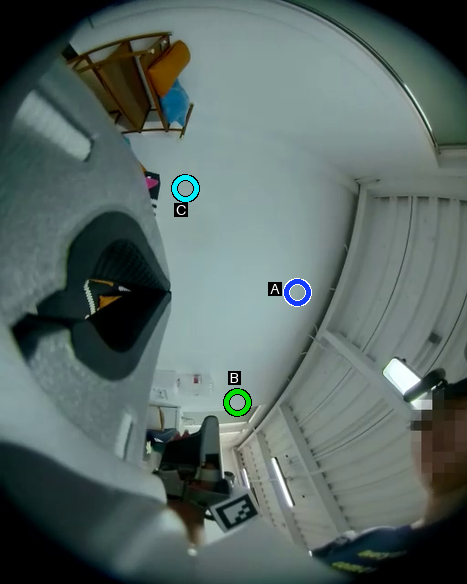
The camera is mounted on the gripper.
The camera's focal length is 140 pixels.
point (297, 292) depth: 1.49 m
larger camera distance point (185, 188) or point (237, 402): point (237, 402)
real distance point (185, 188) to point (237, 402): 3.20 m
